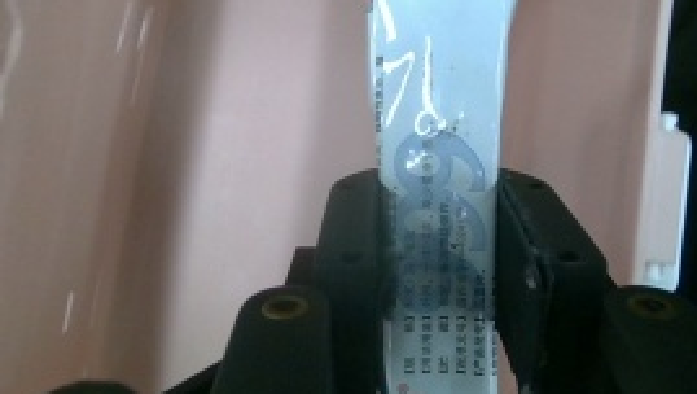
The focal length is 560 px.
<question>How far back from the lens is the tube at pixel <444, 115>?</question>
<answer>9.5 centimetres</answer>
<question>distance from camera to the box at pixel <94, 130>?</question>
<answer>21.7 centimetres</answer>
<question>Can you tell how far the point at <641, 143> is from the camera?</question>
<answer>13.2 centimetres</answer>
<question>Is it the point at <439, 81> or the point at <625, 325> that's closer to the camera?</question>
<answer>The point at <625, 325></answer>
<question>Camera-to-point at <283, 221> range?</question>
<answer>24.3 centimetres</answer>
